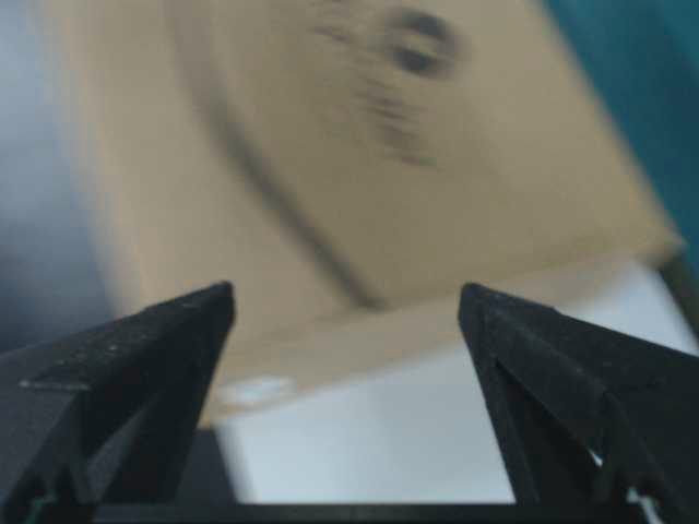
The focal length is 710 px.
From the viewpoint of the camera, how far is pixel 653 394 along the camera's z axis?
0.089 metres

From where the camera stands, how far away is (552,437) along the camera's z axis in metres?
0.127

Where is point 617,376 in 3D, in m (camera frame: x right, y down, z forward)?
(0.036, 0.014, 0.094)

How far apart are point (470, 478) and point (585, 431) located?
0.256 metres

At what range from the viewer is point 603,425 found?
91 mm

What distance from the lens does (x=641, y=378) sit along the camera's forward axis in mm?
93

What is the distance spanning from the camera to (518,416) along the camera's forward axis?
0.430 ft

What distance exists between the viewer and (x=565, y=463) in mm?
121

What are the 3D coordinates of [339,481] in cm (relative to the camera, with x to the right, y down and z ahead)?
(-0.3, 10.0, 33.9)

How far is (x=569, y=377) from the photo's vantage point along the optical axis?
0.328 ft

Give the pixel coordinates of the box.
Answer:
(329, 143)

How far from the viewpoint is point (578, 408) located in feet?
0.322
